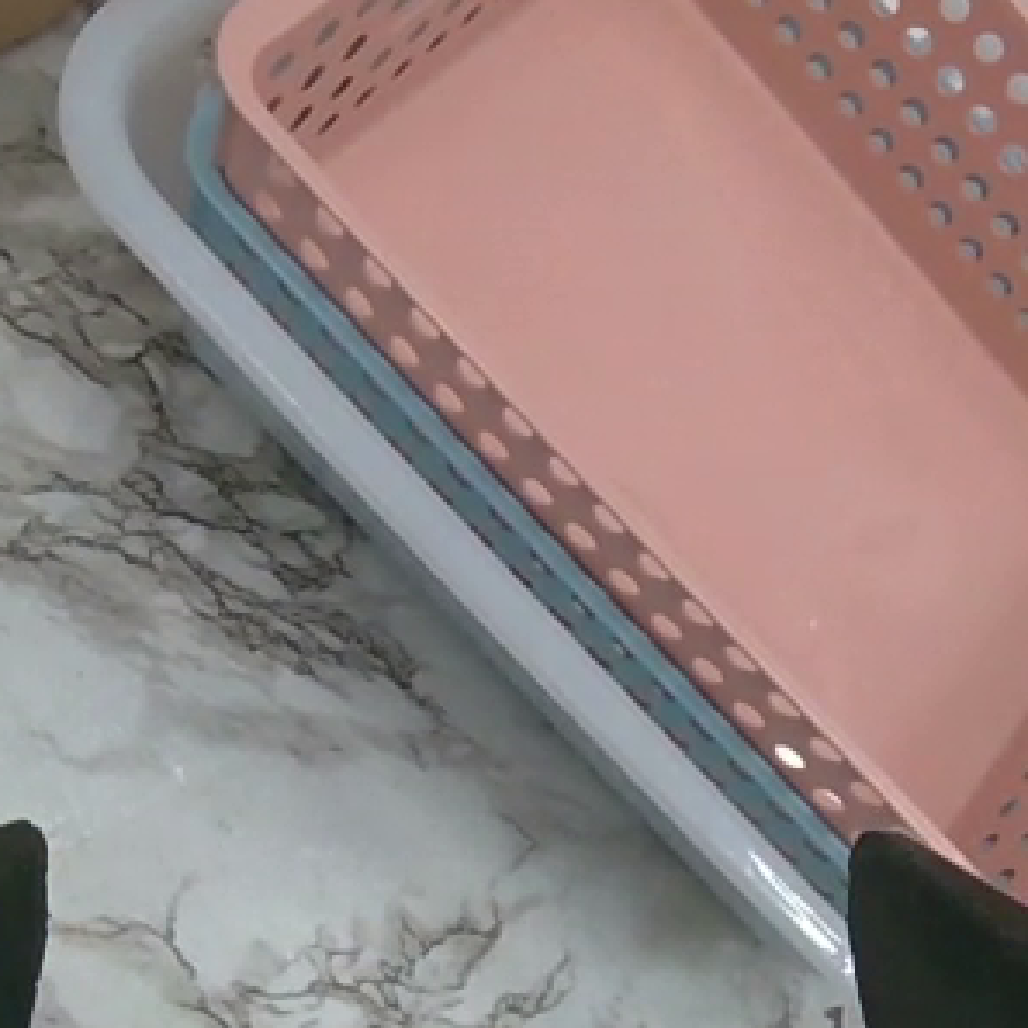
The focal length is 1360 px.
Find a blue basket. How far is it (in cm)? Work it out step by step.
Pixel: (223, 219)
Opposite edges: (191, 142), (807, 882)
Size in pixels = √((807 − 191)² + (882 − 142)²) = 963 px
Actual size ≈ 22.1 cm
Distance from the camera = focal length × actual size / size in pixels = 1360 × 22.1 / 963 = 31.2 cm
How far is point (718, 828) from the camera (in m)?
0.318
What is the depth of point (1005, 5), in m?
0.372
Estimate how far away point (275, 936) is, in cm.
37.5
